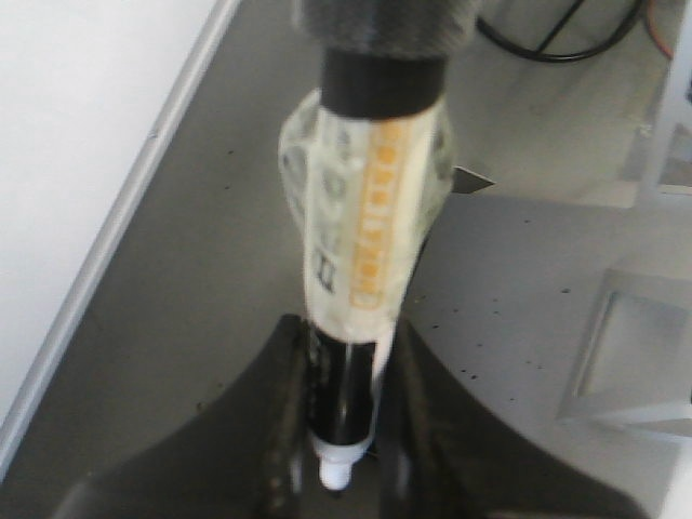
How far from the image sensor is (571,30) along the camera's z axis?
1.171 m

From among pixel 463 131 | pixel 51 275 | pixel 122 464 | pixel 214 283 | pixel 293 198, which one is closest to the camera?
pixel 122 464

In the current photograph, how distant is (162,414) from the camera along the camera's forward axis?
963mm

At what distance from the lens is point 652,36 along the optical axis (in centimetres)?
119.7

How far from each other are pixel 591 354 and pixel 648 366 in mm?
70

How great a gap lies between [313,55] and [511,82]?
42.7 cm

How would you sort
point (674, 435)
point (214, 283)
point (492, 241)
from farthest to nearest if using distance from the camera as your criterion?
point (214, 283) → point (492, 241) → point (674, 435)

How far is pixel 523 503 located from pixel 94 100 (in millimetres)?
303

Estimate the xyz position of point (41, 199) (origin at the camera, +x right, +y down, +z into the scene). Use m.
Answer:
(-0.164, -0.019, 0.288)

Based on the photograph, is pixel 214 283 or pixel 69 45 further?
pixel 214 283

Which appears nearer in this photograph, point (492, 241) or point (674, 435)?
point (674, 435)

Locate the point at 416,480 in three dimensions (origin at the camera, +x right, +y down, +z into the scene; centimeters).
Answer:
(1.1, 3.7, 8.2)

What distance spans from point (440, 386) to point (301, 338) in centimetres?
3.1

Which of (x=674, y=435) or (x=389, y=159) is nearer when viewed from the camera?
(x=389, y=159)

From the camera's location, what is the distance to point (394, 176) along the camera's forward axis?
0.078 metres

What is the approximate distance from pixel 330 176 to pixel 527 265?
1.961 ft

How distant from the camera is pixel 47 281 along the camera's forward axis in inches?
12.07

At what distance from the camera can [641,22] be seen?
119.8 cm

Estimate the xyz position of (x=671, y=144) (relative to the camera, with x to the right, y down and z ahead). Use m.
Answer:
(0.281, -0.079, 0.463)

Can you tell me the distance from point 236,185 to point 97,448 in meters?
0.528

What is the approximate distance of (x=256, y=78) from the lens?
1058mm

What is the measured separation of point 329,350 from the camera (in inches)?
4.00

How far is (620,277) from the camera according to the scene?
1.610 feet
